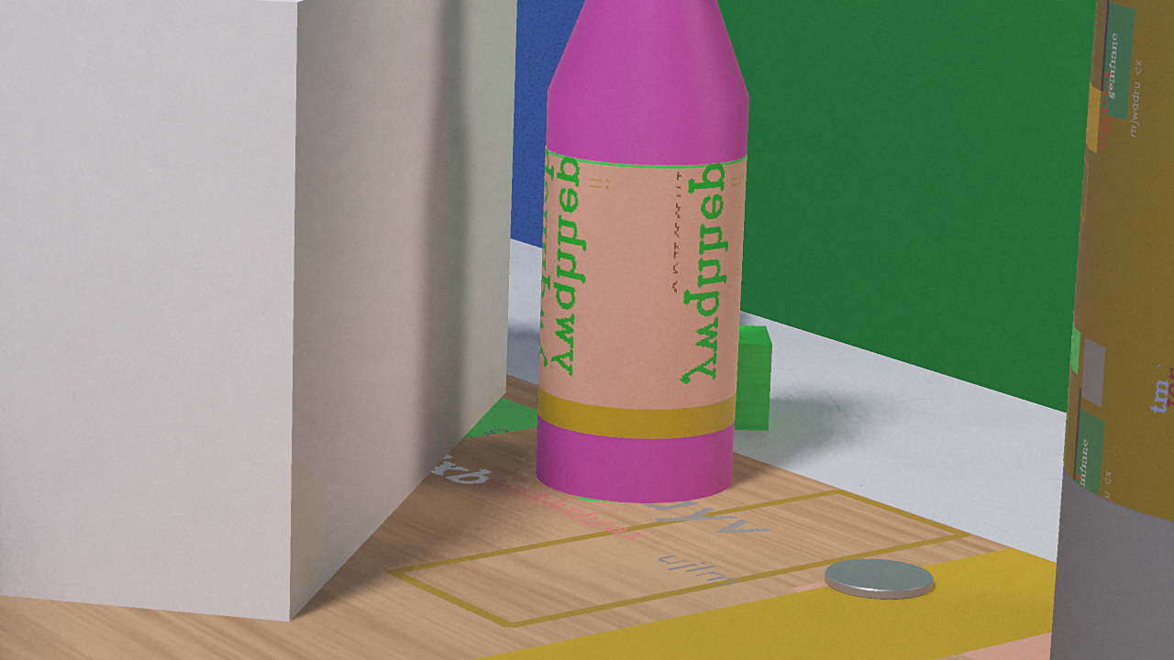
Operator: farther from camera: pixel (490, 55) or pixel (182, 196)?
Robot: Pixel (490, 55) sits farther back.
Operator: farther from camera: pixel (662, 419) or pixel (285, 617)?
Robot: Pixel (662, 419) sits farther back.
Operator: Compute the depth of the coin at (879, 578) in camera coordinates.
Robot: Maybe 596 mm.
Operator: Tell me the distance from the viewpoint to pixel (185, 227).
Robot: It's roughly 550 mm from the lens.
Operator: Give me the depth of pixel (1013, 655).
Robot: That's 557 mm.
Operator: Could you estimate how far pixel (245, 15) is from the camera?
Robot: The camera is 539 mm from pixel (245, 15).
Operator: The coin at (879, 578) is how far from pixel (490, 55)?
Robot: I get 182 mm.
